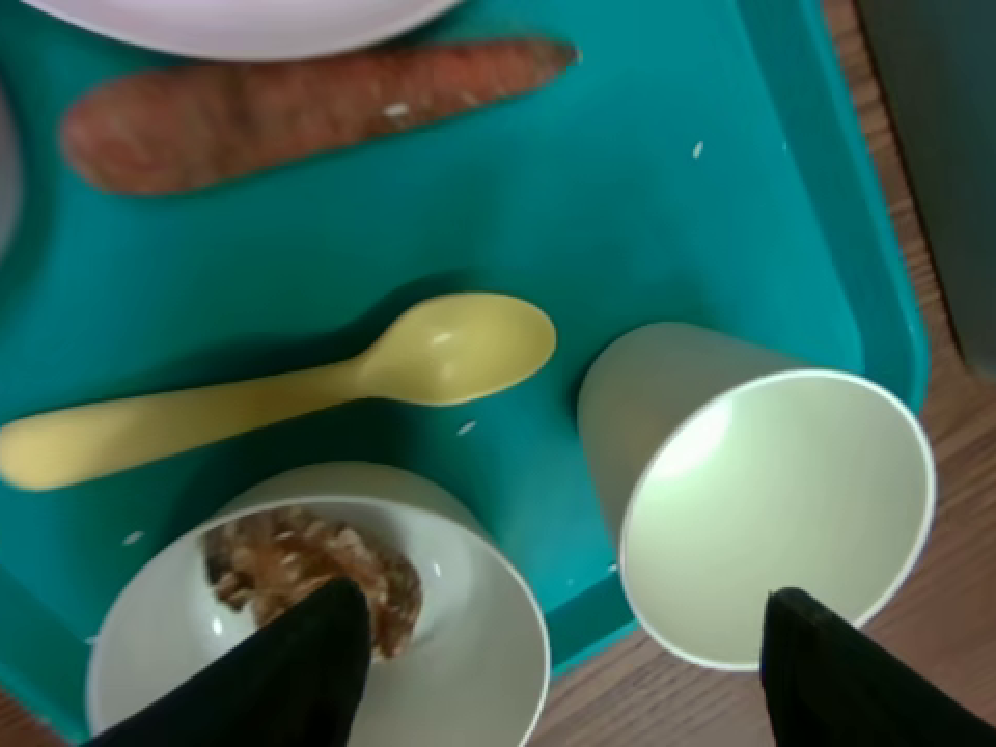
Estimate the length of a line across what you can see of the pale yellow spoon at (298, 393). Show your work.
True span ≈ 15.8 cm
Edges: (3, 478), (549, 321)
Apparent span = sqrt((549 - 3)^2 + (478 - 321)^2) = 568 px
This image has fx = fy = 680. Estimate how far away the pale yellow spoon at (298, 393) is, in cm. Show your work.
Depth = focal length * true span / apparent span = 680 * 15.8 / 568 = 18.9 cm
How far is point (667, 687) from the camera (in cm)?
27.5
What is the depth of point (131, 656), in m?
0.174
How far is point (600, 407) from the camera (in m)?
0.190
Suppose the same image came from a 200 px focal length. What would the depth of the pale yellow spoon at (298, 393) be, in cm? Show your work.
Depth = focal length * true span / apparent span = 200 * 15.8 / 568 = 5.6 cm
